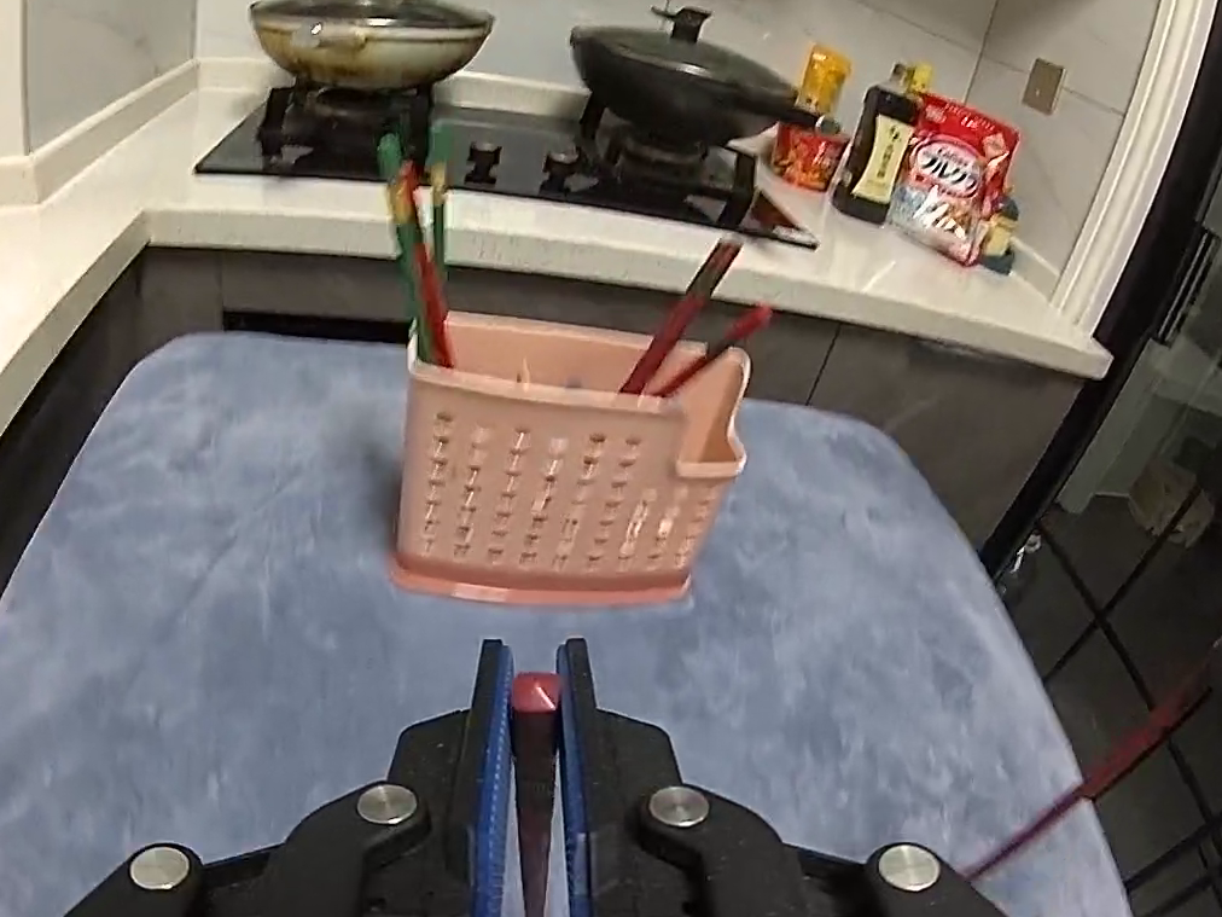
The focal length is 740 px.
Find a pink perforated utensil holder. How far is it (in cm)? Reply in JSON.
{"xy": [547, 486], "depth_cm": 38.6}
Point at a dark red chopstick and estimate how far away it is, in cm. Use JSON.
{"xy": [722, 257], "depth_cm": 38.4}
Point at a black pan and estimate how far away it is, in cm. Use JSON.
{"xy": [682, 88], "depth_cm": 81.2}
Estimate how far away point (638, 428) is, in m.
0.37
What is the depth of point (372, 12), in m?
0.75
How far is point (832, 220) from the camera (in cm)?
102.4
